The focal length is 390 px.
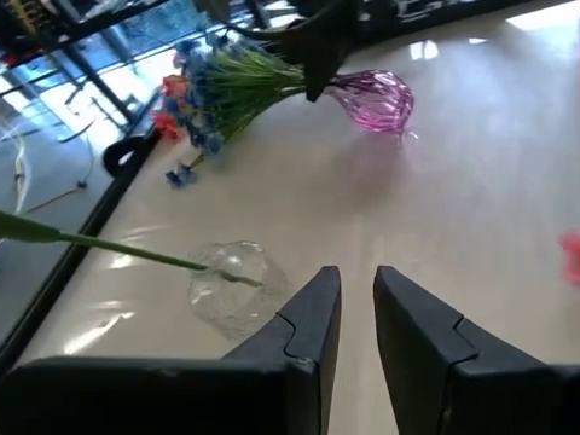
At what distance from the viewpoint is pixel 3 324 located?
7.042ft

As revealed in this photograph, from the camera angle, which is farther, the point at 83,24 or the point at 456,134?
the point at 83,24

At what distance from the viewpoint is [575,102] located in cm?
35.1

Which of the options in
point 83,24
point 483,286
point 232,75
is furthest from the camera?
point 83,24

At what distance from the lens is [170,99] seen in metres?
0.64

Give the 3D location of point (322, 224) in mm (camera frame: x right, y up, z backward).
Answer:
(32, -7, -388)

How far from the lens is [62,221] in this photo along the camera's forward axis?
251.5 centimetres

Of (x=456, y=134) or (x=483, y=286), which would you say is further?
(x=456, y=134)

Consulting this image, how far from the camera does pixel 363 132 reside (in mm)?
458

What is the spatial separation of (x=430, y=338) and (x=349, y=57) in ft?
1.94

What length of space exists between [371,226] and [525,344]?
15.9 centimetres

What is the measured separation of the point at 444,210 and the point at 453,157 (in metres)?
0.07

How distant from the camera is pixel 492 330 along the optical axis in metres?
0.26

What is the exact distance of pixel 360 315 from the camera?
1.001 ft

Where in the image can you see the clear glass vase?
[235,284]

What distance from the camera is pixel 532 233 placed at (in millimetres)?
287

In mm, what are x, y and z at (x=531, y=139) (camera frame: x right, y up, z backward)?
(222, 72, -346)

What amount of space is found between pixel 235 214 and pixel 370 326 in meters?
0.22
